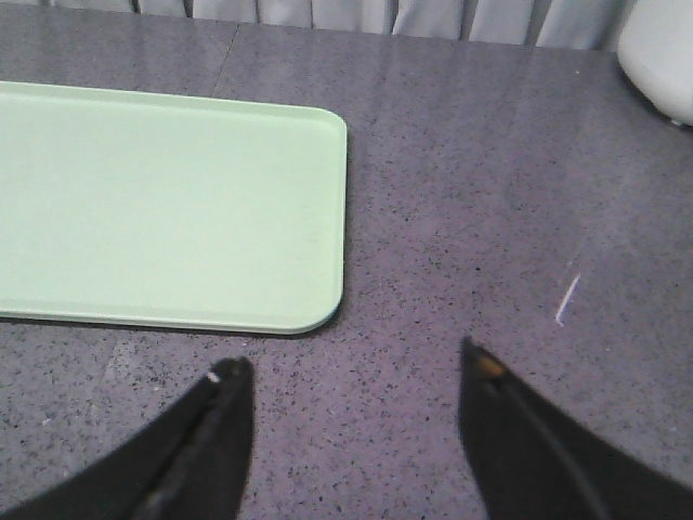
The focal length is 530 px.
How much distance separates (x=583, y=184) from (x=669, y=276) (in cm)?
11.3

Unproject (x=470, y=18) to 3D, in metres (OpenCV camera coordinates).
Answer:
(0.158, -0.284, 0.668)

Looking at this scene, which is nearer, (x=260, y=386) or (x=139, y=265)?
(x=260, y=386)

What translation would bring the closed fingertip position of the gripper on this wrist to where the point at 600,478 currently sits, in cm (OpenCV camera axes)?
(2.9, -0.3, -4.9)

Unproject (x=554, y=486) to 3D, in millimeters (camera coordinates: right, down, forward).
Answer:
(27, 30, 68)

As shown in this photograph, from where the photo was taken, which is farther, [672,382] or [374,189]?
[374,189]

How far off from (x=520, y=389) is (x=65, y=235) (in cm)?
36.6

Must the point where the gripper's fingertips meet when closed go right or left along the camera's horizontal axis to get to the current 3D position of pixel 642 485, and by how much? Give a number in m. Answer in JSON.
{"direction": "right", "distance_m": 0.034}

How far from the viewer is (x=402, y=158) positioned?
485 mm

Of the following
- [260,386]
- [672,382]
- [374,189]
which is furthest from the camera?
[374,189]

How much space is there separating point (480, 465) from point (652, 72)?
1.904 feet

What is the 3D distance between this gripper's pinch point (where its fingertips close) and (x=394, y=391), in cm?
20.5

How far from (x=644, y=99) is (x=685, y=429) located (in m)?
0.43

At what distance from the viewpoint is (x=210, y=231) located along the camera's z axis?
39.4 cm

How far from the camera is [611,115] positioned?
57.2 cm

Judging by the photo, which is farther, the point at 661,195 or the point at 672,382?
the point at 661,195

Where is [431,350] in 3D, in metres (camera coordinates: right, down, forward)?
(0.056, 0.065, 0.335)

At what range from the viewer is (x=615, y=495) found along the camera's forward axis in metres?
0.06

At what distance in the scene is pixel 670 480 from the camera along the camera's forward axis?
68 millimetres

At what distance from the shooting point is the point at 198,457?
82mm

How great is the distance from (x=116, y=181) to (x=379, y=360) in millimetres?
255

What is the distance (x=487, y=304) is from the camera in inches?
14.42

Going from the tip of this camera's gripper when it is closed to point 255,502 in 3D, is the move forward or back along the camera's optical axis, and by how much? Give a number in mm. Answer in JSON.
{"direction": "forward", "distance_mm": 147}

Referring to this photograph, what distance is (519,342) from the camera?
1.133ft

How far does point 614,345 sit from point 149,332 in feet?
0.97

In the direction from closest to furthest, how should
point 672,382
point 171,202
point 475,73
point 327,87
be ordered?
point 672,382 < point 171,202 < point 327,87 < point 475,73

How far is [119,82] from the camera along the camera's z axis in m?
0.54
